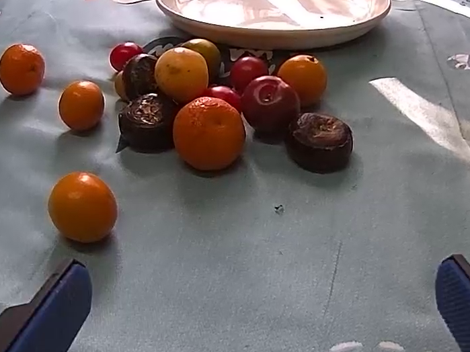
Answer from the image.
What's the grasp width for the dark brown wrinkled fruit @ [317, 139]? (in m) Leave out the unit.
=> 0.042
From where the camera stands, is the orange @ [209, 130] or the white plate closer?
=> orange
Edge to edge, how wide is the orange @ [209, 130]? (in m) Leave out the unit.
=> 0.043
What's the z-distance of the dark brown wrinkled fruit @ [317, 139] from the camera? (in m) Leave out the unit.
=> 0.250
